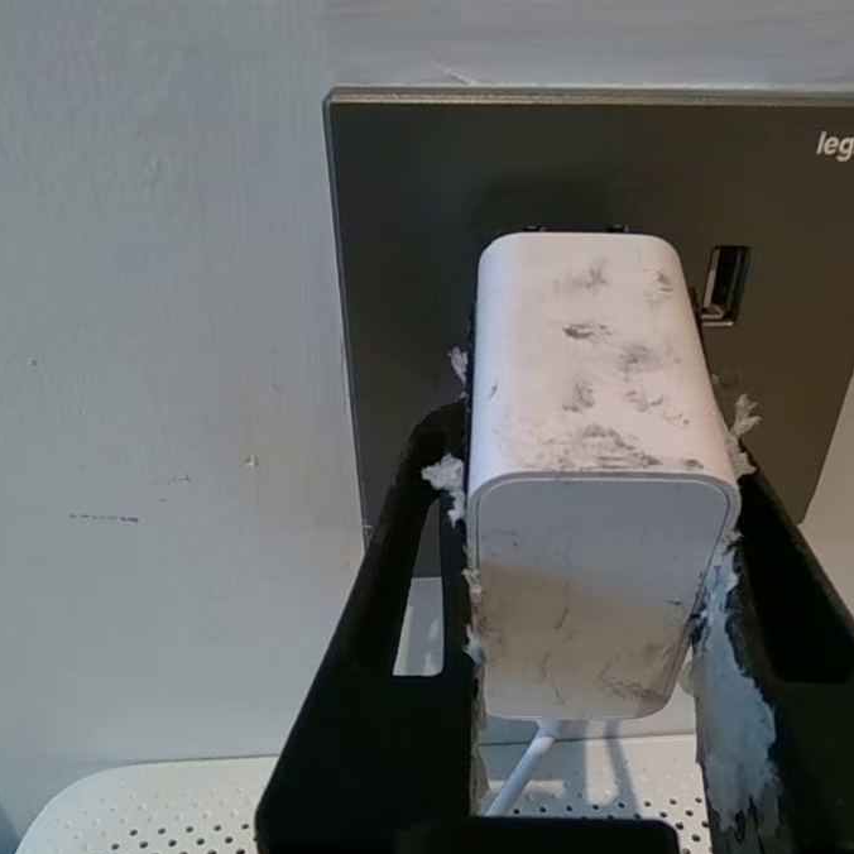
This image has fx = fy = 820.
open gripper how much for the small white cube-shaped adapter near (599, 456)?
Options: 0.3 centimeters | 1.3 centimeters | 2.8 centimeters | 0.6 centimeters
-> 2.8 centimeters
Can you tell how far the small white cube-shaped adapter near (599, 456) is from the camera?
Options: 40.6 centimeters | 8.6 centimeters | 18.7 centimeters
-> 8.6 centimeters
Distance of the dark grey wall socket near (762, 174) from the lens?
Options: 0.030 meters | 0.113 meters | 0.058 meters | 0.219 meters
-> 0.113 meters
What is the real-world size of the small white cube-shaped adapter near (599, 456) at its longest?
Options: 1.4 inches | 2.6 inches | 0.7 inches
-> 2.6 inches
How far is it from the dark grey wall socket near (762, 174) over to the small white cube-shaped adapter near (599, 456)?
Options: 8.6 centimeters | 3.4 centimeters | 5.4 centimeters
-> 5.4 centimeters
